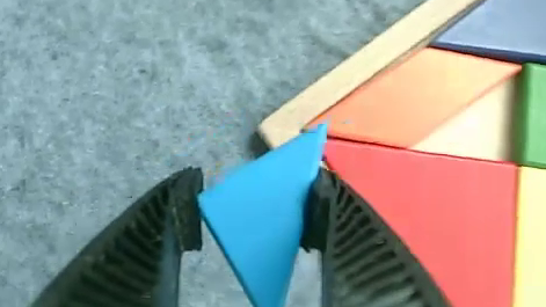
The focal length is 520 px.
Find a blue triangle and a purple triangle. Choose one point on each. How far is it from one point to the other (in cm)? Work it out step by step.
Blue triangle: pixel (259, 213), depth ~ 11.7 cm
Purple triangle: pixel (534, 22), depth ~ 18.0 cm
Difference across the image ~ 10.5 cm
Depth difference = 18.0 - 11.7 = 6.3 cm
Distance = sqrt(difference across the image**2 + depth difference**2) = sqrt(10.5**2 + 6.3**2) = 12.2 cm
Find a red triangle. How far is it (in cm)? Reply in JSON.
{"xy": [436, 204], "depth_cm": 16.4}
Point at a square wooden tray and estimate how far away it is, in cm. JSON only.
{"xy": [401, 29], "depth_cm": 17.8}
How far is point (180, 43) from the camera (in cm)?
17.9
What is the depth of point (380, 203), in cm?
16.3
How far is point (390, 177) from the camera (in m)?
0.165
